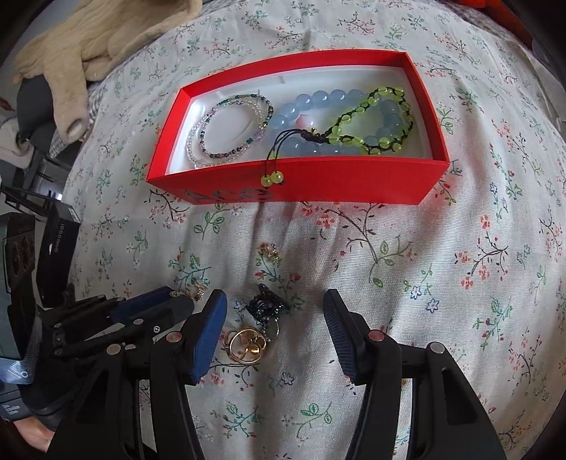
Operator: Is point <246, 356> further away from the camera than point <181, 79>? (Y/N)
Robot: N
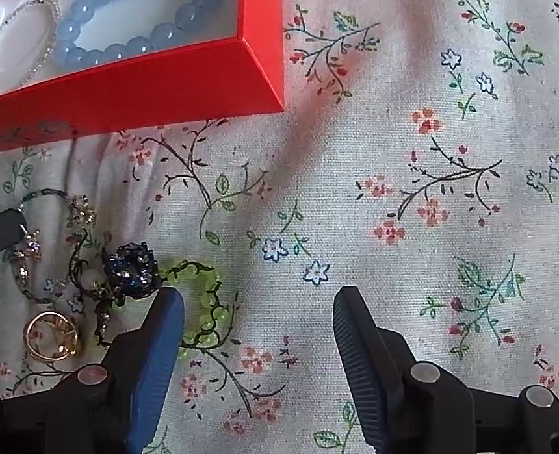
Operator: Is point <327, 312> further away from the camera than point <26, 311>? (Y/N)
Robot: N
